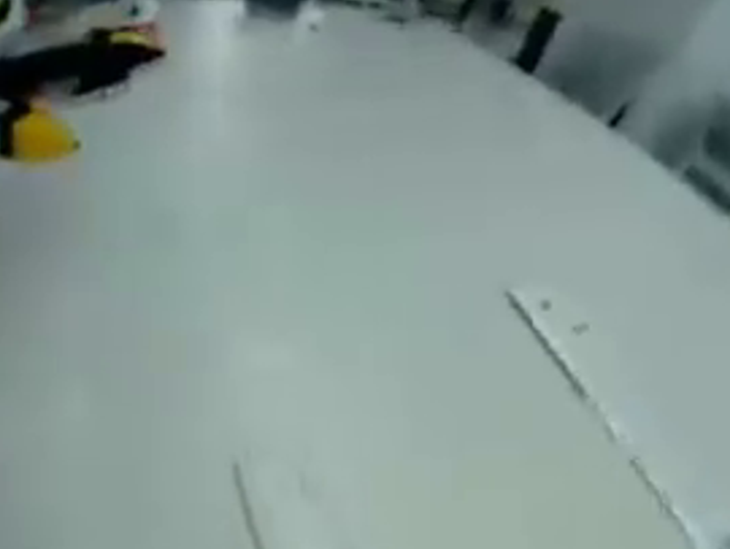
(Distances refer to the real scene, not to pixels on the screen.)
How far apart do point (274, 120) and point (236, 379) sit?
0.416 meters

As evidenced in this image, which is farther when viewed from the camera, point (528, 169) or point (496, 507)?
point (528, 169)

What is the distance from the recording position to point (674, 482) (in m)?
0.292

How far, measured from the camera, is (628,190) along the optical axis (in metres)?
0.706

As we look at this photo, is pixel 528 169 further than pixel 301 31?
No

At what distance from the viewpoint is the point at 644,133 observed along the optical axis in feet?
8.220

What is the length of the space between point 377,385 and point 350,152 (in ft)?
1.119

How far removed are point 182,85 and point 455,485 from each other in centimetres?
68.1

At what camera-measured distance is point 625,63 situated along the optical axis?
8.715ft

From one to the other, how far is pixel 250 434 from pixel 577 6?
3437 mm

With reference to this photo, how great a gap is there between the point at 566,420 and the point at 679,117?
2755 millimetres

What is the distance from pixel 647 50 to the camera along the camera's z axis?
8.316 feet

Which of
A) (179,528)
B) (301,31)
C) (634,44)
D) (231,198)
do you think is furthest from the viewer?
(634,44)

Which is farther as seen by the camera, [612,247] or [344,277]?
[612,247]

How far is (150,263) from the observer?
1.303 feet

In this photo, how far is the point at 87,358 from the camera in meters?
0.315

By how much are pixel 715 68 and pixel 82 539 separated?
3.065 metres

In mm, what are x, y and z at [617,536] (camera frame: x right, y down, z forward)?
(131, 137, 255)

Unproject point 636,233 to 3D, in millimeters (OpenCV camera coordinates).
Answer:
(298, -57, 593)

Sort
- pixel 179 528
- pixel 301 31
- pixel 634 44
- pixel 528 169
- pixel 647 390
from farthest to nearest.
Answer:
pixel 634 44 > pixel 301 31 > pixel 528 169 > pixel 647 390 > pixel 179 528

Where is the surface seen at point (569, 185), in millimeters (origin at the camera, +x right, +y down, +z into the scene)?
(239, -117, 665)

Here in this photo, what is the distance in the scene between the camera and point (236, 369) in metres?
0.322

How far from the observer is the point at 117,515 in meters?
0.235
